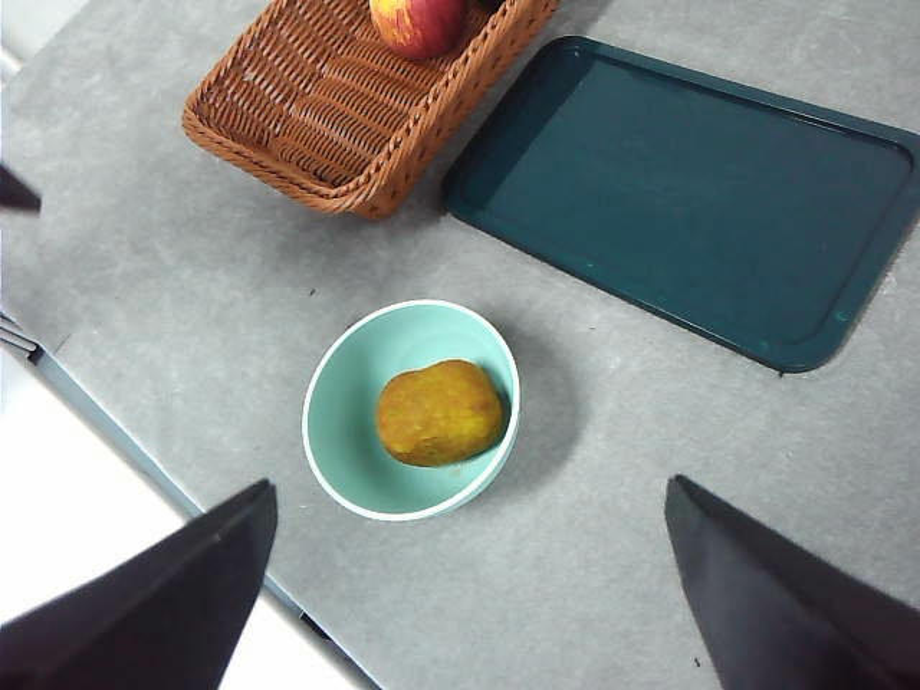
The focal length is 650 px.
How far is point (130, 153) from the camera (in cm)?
56.8
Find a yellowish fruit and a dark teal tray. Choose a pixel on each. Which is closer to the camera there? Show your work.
Yellowish fruit: at (442, 414), depth ≈ 34.1 cm
Dark teal tray: at (689, 194), depth ≈ 39.7 cm
Compare the depths: 34.1 < 39.7
Closer to the camera: yellowish fruit
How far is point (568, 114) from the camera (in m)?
0.45
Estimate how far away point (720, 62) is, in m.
0.43
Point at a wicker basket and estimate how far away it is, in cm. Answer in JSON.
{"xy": [345, 115], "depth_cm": 49.9}
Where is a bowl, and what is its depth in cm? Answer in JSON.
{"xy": [332, 456], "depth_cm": 36.7}
